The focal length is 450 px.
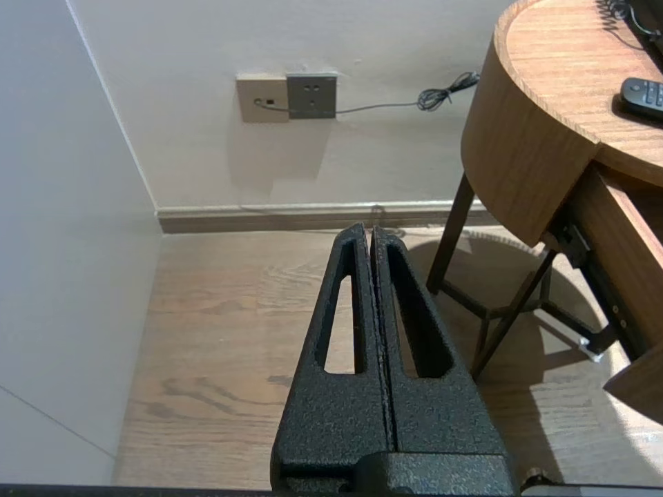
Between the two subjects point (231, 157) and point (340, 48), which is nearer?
point (340, 48)

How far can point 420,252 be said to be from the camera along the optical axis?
1.058 meters

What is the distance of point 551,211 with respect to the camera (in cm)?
46.3

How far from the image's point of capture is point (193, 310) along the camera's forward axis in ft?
3.178

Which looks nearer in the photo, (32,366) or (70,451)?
(32,366)

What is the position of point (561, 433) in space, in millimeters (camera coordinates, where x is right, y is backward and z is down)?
(420, -809, 339)

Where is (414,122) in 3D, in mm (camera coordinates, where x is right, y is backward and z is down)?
(161, -871, -244)

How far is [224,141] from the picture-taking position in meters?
0.886

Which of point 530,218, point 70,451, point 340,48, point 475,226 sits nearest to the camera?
point 530,218

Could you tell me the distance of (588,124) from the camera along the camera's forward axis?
41.7 cm

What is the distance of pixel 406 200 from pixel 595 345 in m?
0.497

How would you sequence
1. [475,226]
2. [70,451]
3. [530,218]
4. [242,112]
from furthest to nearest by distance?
[475,226]
[242,112]
[70,451]
[530,218]

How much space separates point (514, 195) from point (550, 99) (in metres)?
0.106

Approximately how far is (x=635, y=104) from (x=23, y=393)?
74.5 cm

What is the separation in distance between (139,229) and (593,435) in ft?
3.159

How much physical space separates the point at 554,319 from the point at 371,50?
0.670m

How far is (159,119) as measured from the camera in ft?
2.737

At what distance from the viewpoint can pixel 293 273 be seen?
3.383 ft

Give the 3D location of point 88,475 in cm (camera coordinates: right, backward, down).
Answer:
(-38.5, -69.8, 36.1)

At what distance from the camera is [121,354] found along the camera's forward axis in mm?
829

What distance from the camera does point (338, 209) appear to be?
3.502 ft

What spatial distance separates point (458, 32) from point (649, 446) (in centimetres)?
80.0

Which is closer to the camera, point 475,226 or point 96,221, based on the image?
point 96,221
